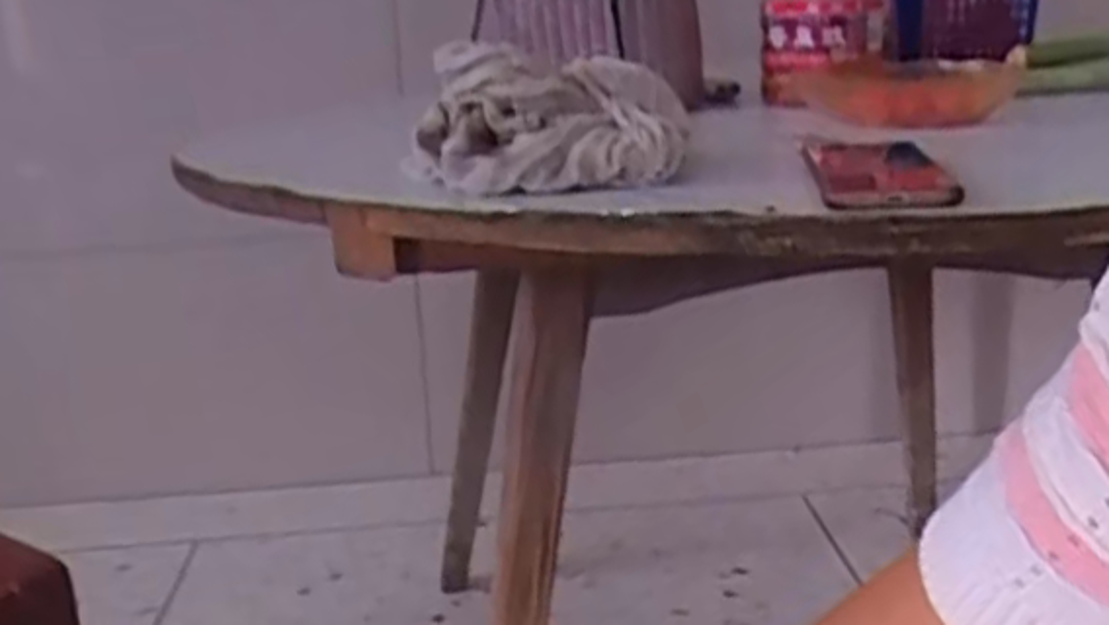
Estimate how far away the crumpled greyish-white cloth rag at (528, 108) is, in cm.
71.0
